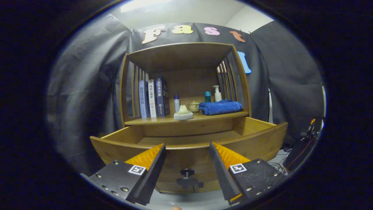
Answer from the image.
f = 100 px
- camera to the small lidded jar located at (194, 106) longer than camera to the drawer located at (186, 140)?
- Yes.
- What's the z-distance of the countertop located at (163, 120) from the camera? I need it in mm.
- 386 millimeters.
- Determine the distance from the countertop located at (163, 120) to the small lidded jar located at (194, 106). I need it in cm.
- 26.3 centimeters.
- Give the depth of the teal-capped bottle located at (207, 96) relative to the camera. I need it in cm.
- 61.7 centimeters.
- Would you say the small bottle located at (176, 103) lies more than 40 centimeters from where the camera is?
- Yes.
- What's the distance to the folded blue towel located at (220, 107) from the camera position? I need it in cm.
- 39.1 centimeters.
